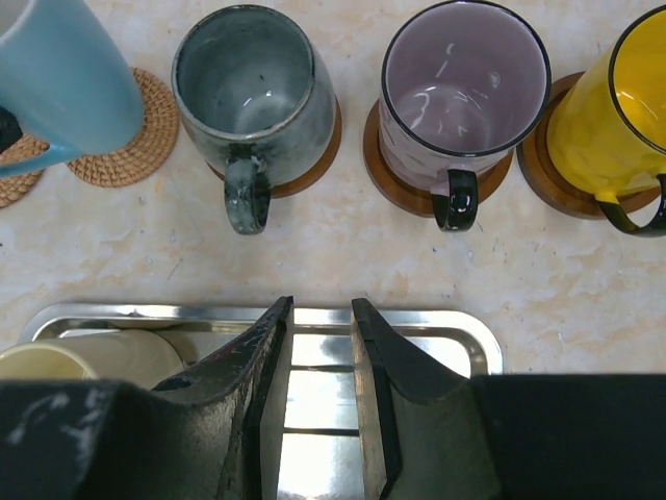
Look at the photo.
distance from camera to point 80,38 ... 7.9 inches.
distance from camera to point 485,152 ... 8.2 inches.
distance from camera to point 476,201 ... 8.5 inches.
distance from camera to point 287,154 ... 9.3 inches.
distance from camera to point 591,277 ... 11.4 inches.
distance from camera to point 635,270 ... 11.3 inches.
